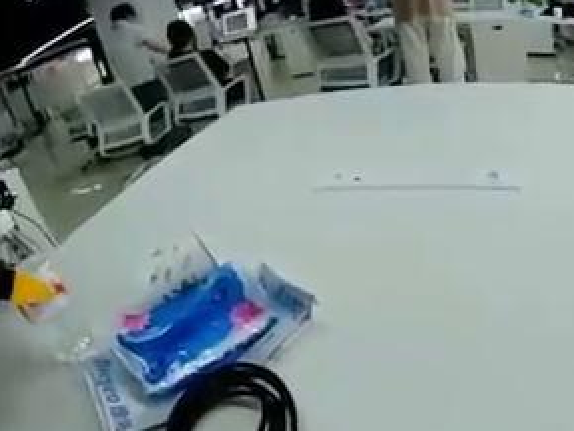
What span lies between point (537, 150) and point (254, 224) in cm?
44.2

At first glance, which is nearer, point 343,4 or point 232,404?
point 232,404

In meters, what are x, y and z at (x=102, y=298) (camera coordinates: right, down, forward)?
(-0.232, 0.099, 0.485)

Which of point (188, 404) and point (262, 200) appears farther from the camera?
point (262, 200)

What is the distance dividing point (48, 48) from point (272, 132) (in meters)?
5.69

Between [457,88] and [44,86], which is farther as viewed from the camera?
[44,86]

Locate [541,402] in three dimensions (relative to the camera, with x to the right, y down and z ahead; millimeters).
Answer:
(176, 120, 229)

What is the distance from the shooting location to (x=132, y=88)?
3.02 meters

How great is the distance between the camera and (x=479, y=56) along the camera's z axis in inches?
104.99

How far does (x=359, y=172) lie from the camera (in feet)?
2.02

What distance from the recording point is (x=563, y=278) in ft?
1.07

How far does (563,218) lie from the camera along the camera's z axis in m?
0.40

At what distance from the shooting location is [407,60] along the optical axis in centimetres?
253.5

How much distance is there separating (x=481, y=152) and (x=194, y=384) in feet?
1.71

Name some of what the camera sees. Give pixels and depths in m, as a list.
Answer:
- packet (194, 328): 0.350 m

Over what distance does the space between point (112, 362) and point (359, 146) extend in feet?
1.74

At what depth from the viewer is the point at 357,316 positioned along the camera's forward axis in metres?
0.35

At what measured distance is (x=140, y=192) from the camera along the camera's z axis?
31.32 inches
